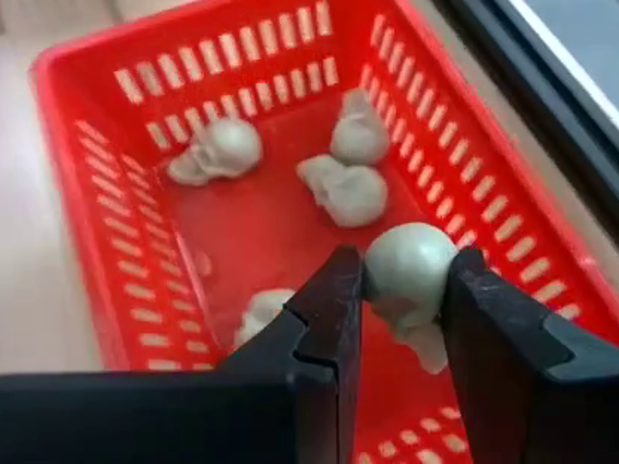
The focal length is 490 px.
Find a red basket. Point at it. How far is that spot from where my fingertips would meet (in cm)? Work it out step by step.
Where the fingertips would meet: at (414, 275), depth ≈ 10.9 cm
Red basket: at (103, 183), depth ≈ 14.0 cm
Forward = object depth - fingertip depth = 14.0 - 10.9 = 3.1 cm
Right of the fingertips ≈ -8.7 cm
Down from the fingertips ≈ -2.1 cm
Total distance = √(forward² + right² + down²) = √(3.1² + (-8.7)² + (-2.1)²) = 9.5 cm
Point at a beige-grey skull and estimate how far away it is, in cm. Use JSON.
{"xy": [406, 274], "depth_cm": 9.7}
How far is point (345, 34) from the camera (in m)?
0.18
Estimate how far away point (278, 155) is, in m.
0.19
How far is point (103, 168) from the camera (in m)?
0.14
